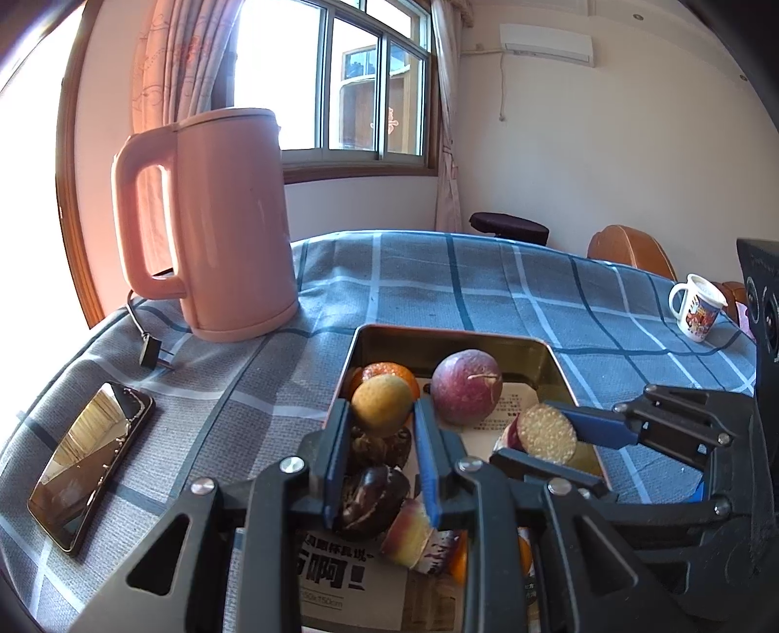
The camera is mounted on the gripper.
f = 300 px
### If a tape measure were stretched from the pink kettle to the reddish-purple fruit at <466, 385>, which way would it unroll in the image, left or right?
right

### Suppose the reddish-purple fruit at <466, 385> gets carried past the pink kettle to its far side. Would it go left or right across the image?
left

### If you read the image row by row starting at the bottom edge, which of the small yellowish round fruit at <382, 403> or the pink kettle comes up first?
the small yellowish round fruit

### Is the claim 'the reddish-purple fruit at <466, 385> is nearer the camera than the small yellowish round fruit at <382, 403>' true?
no

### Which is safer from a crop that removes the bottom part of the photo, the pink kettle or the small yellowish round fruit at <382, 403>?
the pink kettle

